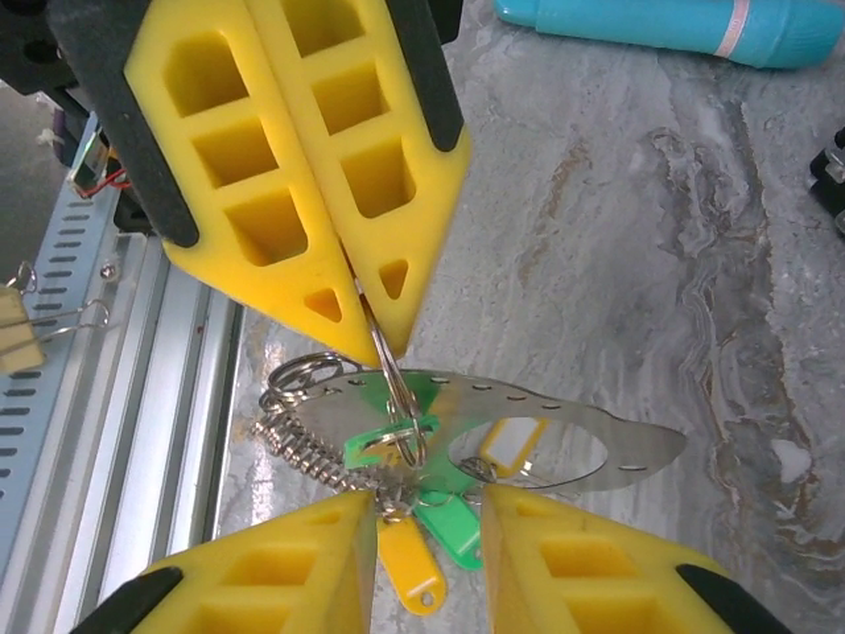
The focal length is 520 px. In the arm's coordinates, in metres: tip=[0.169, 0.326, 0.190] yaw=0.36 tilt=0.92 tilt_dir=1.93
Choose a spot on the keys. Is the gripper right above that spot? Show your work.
Keys: pixel (408, 563)
Going straight down, the gripper lands at: (430, 556)
Error right in the picture ≈ -0.010 m
Error up in the picture ≈ -0.003 m
Picture right, in the arm's axes = (cos(yaw), sin(yaw)) = (cos(0.36), sin(0.36)) = (0.936, 0.352)
Picture up, in the arm's axes = (-sin(yaw), cos(yaw)) = (-0.352, 0.936)
Move = error right · picture right + error up · picture up = -0.010 · (0.936, 0.352) + (-0.003) · (-0.352, 0.936) = (-0.008, -0.006) m
Goal = tip + move = (0.169, 0.326) + (-0.008, -0.006) = (0.161, 0.320) m
Distance to move = √((-0.008)² + (-0.006)²) = 0.010 m
Lined up (within 0.02 m)? 0.010 < 0.02, so yes
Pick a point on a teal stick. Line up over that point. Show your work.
Teal stick: pixel (660, 24)
Going straight down, the gripper lands at: (430, 556)
Error right in the picture ≈ 0.171 m
Error up in the picture ≈ 0.338 m
Picture right, in the arm's axes = (cos(yaw), sin(yaw)) = (cos(0.36), sin(0.36)) = (0.936, 0.352)
Picture up, in the arm's axes = (-sin(yaw), cos(yaw)) = (-0.352, 0.936)
Move = error right · picture right + error up · picture up = 0.171 · (0.936, 0.352) + 0.338 · (-0.352, 0.936) = (0.041, 0.377) m
Goal = tip + move = (0.169, 0.326) + (0.041, 0.377) = (0.210, 0.703) m
Distance to move = √(0.041² + 0.377²) = 0.379 m
Lined up before the move (within 0.02 m)? 0.379 ≥ 0.02, so no
